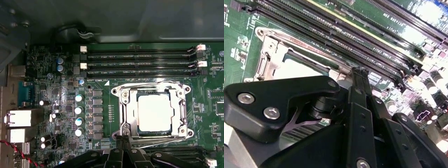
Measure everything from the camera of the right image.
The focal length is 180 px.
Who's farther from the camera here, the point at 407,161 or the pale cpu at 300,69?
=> The pale cpu at 300,69.
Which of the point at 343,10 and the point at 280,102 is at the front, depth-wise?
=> The point at 280,102.
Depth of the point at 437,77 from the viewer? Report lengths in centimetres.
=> ~15.8 cm.
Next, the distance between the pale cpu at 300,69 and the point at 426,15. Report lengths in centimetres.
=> ~11.1 cm.
